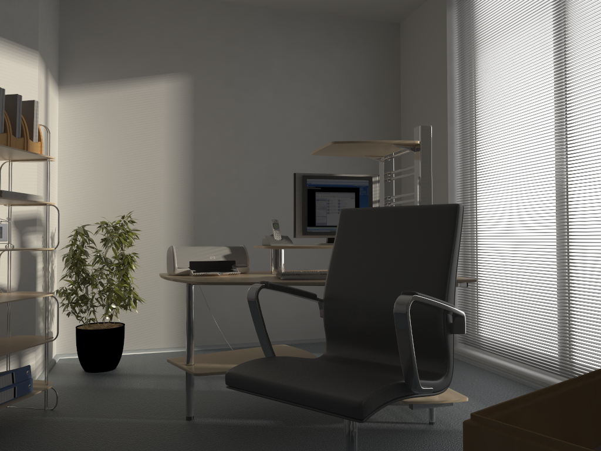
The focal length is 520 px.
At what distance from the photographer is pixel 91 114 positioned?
13.7ft

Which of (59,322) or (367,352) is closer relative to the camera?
(367,352)

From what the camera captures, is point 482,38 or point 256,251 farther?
point 256,251

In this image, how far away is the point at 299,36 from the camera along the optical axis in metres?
4.70

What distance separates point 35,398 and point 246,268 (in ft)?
4.82

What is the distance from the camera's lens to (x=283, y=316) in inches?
181

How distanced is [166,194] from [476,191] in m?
2.47

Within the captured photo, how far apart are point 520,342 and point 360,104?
253 cm

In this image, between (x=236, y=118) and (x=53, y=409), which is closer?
(x=53, y=409)

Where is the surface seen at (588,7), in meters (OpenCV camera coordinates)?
(1.65, -1.25, 2.97)

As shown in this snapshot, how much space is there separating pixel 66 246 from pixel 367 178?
6.74ft

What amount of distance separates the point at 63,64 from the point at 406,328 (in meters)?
3.85

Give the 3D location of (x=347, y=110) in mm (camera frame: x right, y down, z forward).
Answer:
(432, -1067, 4817)

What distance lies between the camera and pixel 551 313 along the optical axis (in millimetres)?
3197

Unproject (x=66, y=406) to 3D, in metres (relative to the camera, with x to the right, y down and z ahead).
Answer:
(-1.31, 1.01, 2.90)

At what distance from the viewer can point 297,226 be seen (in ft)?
9.83

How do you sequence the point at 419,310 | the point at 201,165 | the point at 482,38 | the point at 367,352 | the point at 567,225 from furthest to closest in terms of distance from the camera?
the point at 201,165 → the point at 482,38 → the point at 567,225 → the point at 367,352 → the point at 419,310

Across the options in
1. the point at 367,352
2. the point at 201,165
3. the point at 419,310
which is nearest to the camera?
the point at 419,310

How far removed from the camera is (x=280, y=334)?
4.59 meters

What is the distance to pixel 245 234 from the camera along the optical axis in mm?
4517

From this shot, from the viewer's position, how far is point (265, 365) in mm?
1570

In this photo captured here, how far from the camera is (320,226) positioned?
301 centimetres

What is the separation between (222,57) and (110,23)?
3.06 ft
